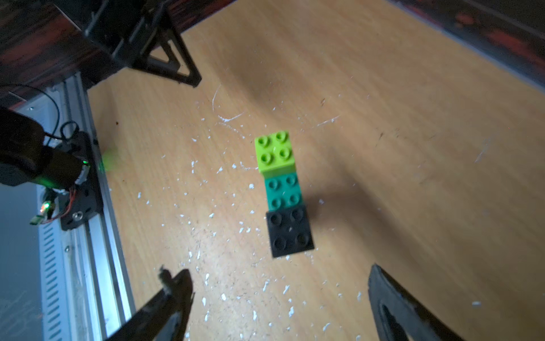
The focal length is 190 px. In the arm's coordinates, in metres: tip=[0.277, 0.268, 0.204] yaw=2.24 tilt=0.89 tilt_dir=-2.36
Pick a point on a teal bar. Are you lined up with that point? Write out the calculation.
Teal bar: at (283, 190)
Where the gripper would land if lowered vertically: (294, 266)
Error right in the picture ≈ -0.001 m
Error up in the picture ≈ 0.060 m
Picture right, in the arm's axes = (cos(yaw), sin(yaw)) = (cos(2.24), sin(2.24)) = (-0.620, 0.784)
Picture up, in the arm's axes = (-sin(yaw), cos(yaw)) = (-0.784, -0.620)
Move = error right · picture right + error up · picture up = -0.001 · (-0.620, 0.784) + 0.060 · (-0.784, -0.620) = (-0.046, -0.038) m
New position = tip + move = (0.277, 0.268) + (-0.046, -0.038) = (0.231, 0.230) m
Length of the move = √((-0.046)² + (-0.038)²) = 0.060 m
Lined up (within 0.02 m)? 0.060 ≥ 0.02, so no
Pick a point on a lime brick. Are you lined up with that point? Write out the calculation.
Lime brick: at (275, 153)
Where the gripper would land if lowered vertically: (294, 266)
Error right in the picture ≈ -0.007 m
Error up in the picture ≈ 0.087 m
Picture right, in the arm's axes = (cos(yaw), sin(yaw)) = (cos(2.24), sin(2.24)) = (-0.620, 0.784)
Picture up, in the arm's axes = (-sin(yaw), cos(yaw)) = (-0.784, -0.620)
Move = error right · picture right + error up · picture up = -0.007 · (-0.620, 0.784) + 0.087 · (-0.784, -0.620) = (-0.064, -0.059) m
New position = tip + move = (0.277, 0.268) + (-0.064, -0.059) = (0.213, 0.209) m
Length of the move = √((-0.064)² + (-0.059)²) = 0.087 m
Lined up (within 0.02 m)? 0.087 ≥ 0.02, so no
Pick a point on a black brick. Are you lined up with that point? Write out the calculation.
Black brick: at (290, 232)
Where the gripper would land if lowered vertically: (294, 266)
Error right in the picture ≈ 0.005 m (measured parallel to the ground, though from here the point appears left of the landing spot)
Error up in the picture ≈ 0.025 m
Picture right, in the arm's axes = (cos(yaw), sin(yaw)) = (cos(2.24), sin(2.24)) = (-0.620, 0.784)
Picture up, in the arm's axes = (-sin(yaw), cos(yaw)) = (-0.784, -0.620)
Move = error right · picture right + error up · picture up = 0.005 · (-0.620, 0.784) + 0.025 · (-0.784, -0.620) = (-0.023, -0.012) m
New position = tip + move = (0.277, 0.268) + (-0.023, -0.012) = (0.254, 0.256) m
Length of the move = √((-0.023)² + (-0.012)²) = 0.026 m
Lined up (within 0.02 m)? 0.026 ≥ 0.02, so no
